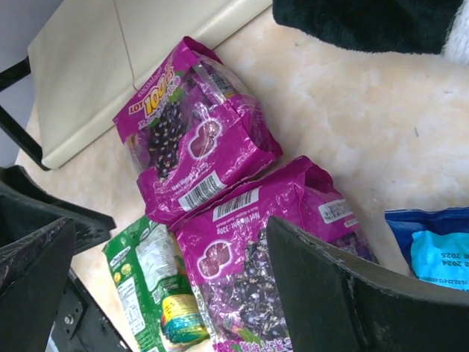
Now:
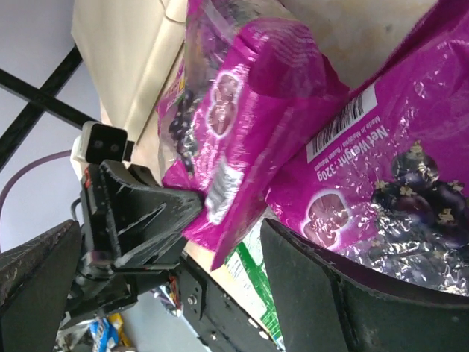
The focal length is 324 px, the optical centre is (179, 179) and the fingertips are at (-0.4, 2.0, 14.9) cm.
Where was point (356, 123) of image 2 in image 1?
[246, 206]
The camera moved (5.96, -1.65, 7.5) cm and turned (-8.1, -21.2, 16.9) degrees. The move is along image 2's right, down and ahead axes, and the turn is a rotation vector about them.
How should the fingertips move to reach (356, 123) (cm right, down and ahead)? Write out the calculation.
In image 1: (246, 206)
Lens distortion: small
Corrected for the turn = (246, 206) rotated by (8.1, 21.2, -16.9) degrees = (386, 117)
Disparity in x = 386 - 356 = 30 px
Pixels from centre = 386 - 179 = 207 px
Depth = (focal length * move right - pixels from centre * move ahead) / disparity = (324 * 5.96 - 207 * 7.5) / 30 = (1931.04 - 1552.5) / 30 = 378.54 / 30 = 12.6 cm
Right of the camera = (x - centre x) * depth / focal length = (356 - 179) * 12.6 / 324 = 6.9 cm
Down from the camera = (y - centre y) * depth / focal length = (123 - 179) * 12.6 / 324 = -2.2 cm
Offset = (right, down, depth) - fingertips = (6.9, -2.2, 12.6) - (-0.4, 2.0, 14.9) = (7.3, -4.2, -2.3) cm
Between the fingers? no
